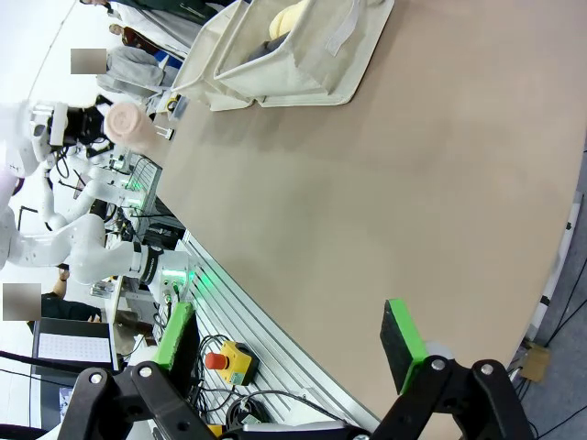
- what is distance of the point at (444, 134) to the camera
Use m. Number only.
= 0.319
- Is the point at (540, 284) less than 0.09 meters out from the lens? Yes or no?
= No.
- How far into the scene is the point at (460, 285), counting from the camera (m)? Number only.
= 0.270
